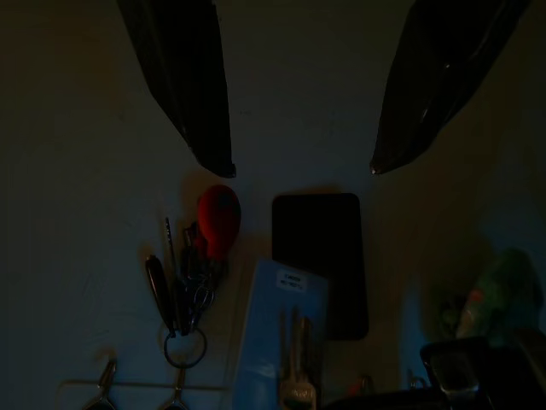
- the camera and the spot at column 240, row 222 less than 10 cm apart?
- No
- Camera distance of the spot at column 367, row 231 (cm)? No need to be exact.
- Roughly 29 cm.
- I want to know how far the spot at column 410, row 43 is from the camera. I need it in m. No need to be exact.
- 0.08 m from the camera.
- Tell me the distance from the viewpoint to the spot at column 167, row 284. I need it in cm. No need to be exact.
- Roughly 24 cm.
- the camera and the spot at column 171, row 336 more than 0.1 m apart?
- Yes
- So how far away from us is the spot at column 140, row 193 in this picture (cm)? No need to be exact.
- Close to 25 cm.
